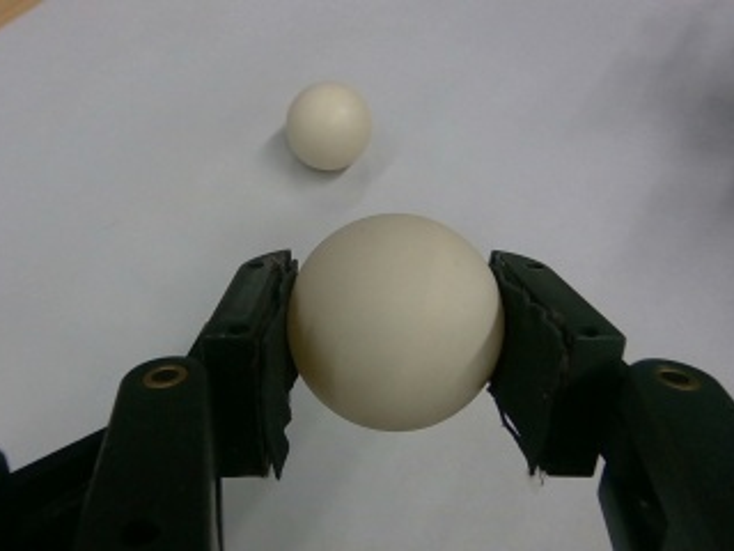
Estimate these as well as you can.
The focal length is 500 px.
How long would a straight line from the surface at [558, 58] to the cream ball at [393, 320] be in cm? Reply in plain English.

My estimate is 28.4 centimeters.

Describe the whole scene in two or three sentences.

A dark two-fingered gripper holds a smooth cream ball above a plain whitish surface. A second cream ball rests on the surface further away. There is a blurry shadow on the right and a small tan patch in the top left corner.

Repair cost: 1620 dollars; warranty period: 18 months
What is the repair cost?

1620 dollars

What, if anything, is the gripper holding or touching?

A cream ball

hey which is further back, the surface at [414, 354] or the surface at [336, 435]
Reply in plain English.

It would be the surface at [336, 435].

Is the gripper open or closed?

The gripper is partly open, with its fingers closed around an object.

